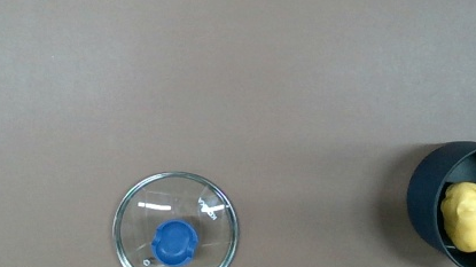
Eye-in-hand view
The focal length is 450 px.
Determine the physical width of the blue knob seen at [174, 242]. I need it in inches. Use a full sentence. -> The breadth of the blue knob seen at [174, 242] is about 2.1 inches.
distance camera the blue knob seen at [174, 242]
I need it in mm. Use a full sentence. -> The distance between the lens and the blue knob seen at [174, 242] is 557 millimetres.
